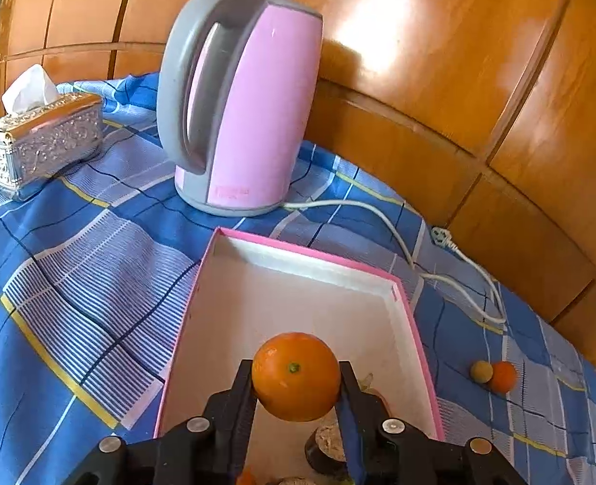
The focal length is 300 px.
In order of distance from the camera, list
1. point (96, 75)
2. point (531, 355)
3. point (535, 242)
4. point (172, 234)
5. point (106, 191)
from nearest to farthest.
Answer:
point (172, 234), point (106, 191), point (531, 355), point (535, 242), point (96, 75)

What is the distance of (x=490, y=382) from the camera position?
0.828ft

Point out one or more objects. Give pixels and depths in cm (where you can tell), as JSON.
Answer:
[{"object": "silver tissue box", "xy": [42, 138]}, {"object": "small yellow fruit", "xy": [482, 371], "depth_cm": 25.2}, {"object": "pink-rimmed white tray", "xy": [297, 268], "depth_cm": 27.0}, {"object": "pink kettle", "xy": [239, 100], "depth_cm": 24.2}]

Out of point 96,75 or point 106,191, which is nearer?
point 106,191

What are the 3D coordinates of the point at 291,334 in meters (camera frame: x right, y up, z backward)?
(-0.002, -0.032, -0.102)

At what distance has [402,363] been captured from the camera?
0.230 meters

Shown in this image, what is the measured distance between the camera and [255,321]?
220 mm

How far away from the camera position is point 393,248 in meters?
0.349

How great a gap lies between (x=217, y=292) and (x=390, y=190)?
13.59 inches

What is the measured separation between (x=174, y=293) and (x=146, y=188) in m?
0.168

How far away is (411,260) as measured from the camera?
14.80 inches

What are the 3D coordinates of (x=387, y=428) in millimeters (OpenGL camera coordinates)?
(25, -50, -67)

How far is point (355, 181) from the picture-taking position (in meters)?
0.460

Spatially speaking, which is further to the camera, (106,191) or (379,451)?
(106,191)

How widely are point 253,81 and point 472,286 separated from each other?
38.0 cm

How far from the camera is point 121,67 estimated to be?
48.2 cm

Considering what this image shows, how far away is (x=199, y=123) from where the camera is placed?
249 mm

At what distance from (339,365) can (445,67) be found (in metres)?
0.449
